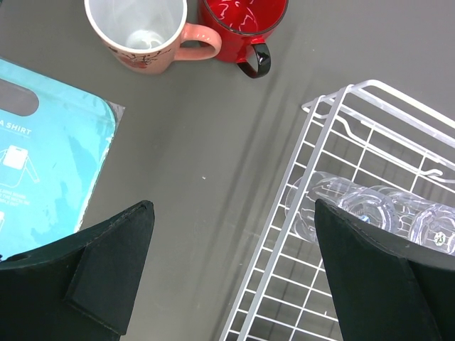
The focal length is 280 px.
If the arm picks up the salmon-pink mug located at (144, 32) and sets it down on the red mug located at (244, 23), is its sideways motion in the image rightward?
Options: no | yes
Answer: yes
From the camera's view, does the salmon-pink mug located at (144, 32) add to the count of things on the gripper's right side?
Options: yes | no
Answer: no
